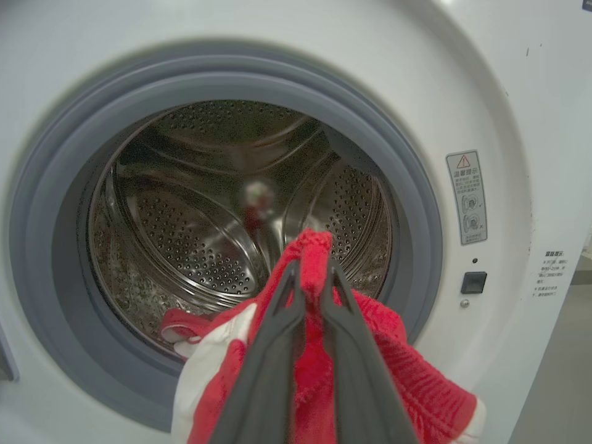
Query: please estimate depth for point (99, 147)
Result: 0.21m
Query: in the picture how much farther away point (251, 231) is than point (69, 361)
Result: 0.36m
Query: Does point (562, 135) sit beyond the 0.1m mark from the camera? Answer yes or no.
Result: Yes
Query: Compute the norm of the vector from point (21, 88) to point (69, 361).
Result: 0.20m
Query: I'm trying to figure out if point (10, 314) or point (186, 54) is closer to the camera. Which?
Result: Point (186, 54)
Query: Based on this photo, what's the distance between point (10, 314) and point (99, 147)?
Result: 0.15m
